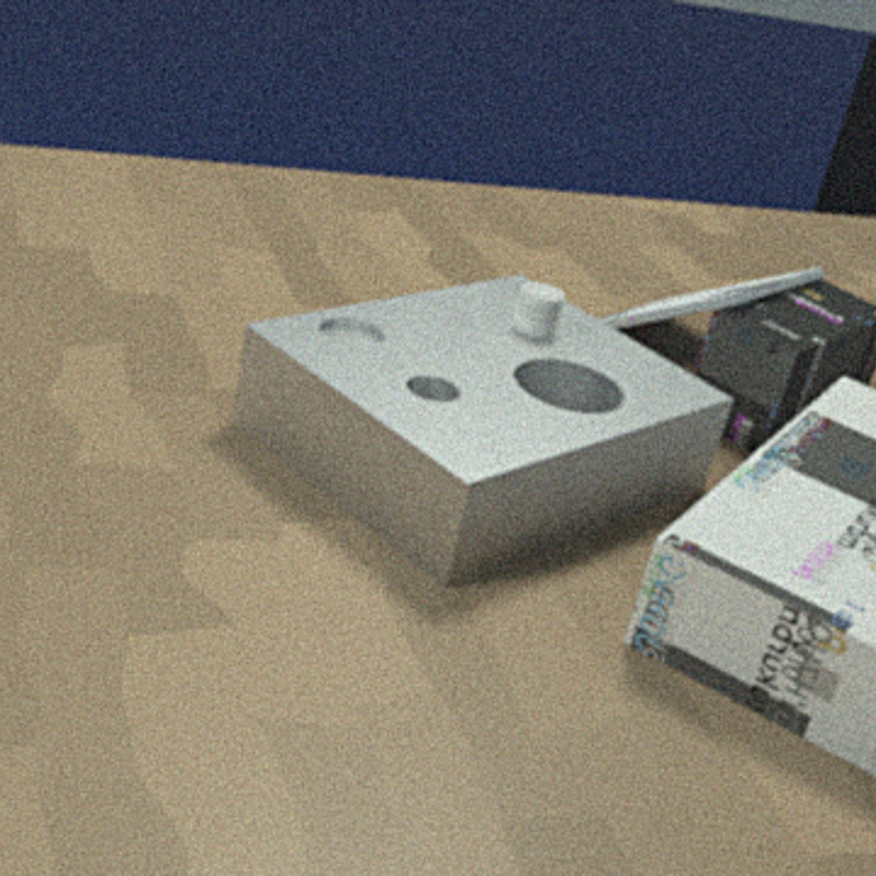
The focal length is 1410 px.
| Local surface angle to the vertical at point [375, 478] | 0° |
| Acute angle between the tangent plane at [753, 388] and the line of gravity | 0° |
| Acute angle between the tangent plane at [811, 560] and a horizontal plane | 0° |
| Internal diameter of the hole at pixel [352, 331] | 30 mm |
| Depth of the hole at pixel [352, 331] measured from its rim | 5 mm |
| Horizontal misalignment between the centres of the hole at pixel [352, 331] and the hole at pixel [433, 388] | 58 mm |
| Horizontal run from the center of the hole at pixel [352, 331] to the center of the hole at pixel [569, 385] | 103 mm |
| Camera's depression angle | 28° |
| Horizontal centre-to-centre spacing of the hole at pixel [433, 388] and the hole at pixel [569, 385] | 69 mm |
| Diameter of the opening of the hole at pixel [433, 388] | 24 mm |
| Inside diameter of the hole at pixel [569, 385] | 53 mm |
